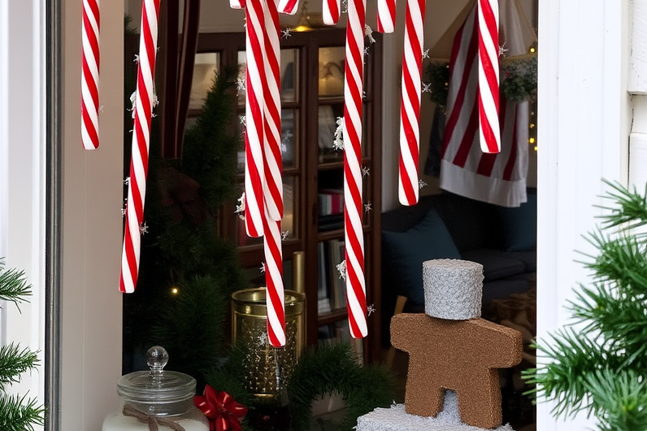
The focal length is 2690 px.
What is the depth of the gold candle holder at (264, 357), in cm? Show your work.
Endpoints: (264, 288), (264, 401)
Actual size: about 13.1 cm
Apparent size = 401 - 288 = 113 px
Distance from the camera = focal length * actual size / apparent size = 2690 * 13.1 / 113 = 311.8 cm
